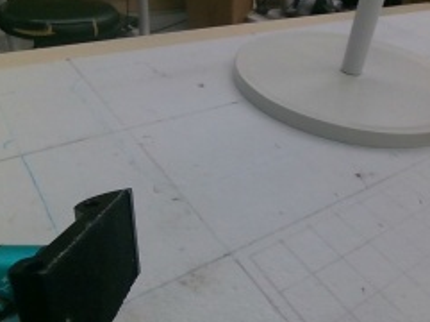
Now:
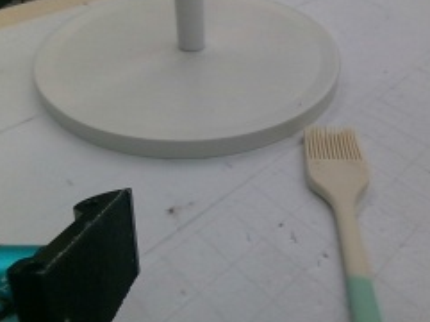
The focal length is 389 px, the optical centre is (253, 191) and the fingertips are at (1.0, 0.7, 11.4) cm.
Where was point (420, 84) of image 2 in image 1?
out of view
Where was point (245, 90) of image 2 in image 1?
[400, 106]
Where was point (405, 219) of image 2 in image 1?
out of view
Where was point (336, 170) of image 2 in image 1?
out of view
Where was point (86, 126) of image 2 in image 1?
[286, 109]
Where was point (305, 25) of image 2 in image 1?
out of view
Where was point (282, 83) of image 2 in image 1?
[429, 106]
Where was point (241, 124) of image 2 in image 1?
[404, 127]
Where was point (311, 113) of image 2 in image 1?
out of view
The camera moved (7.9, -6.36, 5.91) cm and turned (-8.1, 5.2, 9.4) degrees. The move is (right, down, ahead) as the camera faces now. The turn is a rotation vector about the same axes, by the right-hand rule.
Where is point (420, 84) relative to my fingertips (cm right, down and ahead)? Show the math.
Same point in image 1: out of view, so can't triangulate
Estimated depth ~ 28.3 cm
Right of the camera = (x - centre x) * depth / focal length = (420 - 253) * 28.3 / 389 = 12.1 cm
Down from the camera = (y - centre y) * depth / focal length = (84 - 191) * 28.3 / 389 = -7.8 cm
Offset = (right, down, depth) - fingertips = (12.1, -7.8, 28.3) - (1.0, 0.7, 11.4) = (11.1, -8.5, 16.9) cm
Is that point where the fingertips would close? no
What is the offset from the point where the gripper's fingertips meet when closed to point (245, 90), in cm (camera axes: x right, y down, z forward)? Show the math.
Same point in image 1: (400, 106)
Lens distortion: small
Without the rotation = (400, 106) rotated by (8.1, -5.2, -9.4) degrees = (346, 29)
Disparity in x = 346 - 245 = 101 px
Pixels from centre = 346 - 253 = 93 px
Depth = (focal length * move right - pixels from centre * move ahead) / disparity = (389 * 7.9 - 93 * 5.91) / 101 = (3073.1 - 549.63) / 101 = 2523.47 / 101 = 25.0 cm
Right of the camera = (x - centre x) * depth / focal length = (245 - 253) * 25.0 / 389 = -0.5 cm
Down from the camera = (y - centre y) * depth / focal length = (90 - 191) * 25.0 / 389 = -6.5 cm
Offset = (right, down, depth) - fingertips = (-0.5, -6.5, 25.0) - (1.0, 0.7, 11.4) = (-1.5, -7.2, 13.6) cm
Is that point where the fingertips would close? no
